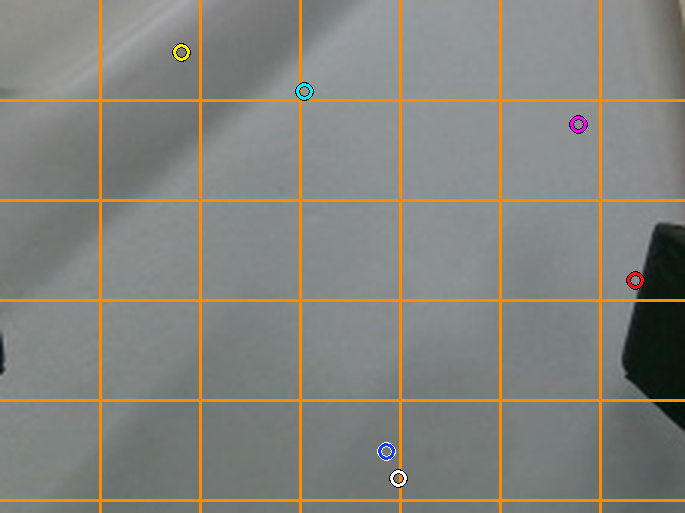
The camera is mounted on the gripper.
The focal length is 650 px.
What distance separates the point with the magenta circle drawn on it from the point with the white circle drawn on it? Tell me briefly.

Somewhere around 3.4 inches.

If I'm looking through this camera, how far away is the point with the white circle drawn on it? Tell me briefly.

Close to 4.6 inches.

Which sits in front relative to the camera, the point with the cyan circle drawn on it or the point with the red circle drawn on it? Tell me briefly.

The point with the red circle drawn on it sits closer.

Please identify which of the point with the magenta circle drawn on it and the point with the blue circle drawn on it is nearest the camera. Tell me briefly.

The point with the blue circle drawn on it is nearer the lens.

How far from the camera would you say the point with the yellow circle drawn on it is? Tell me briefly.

Maybe 6.4 inches.

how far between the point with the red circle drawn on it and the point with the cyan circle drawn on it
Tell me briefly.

3.2 inches or so.

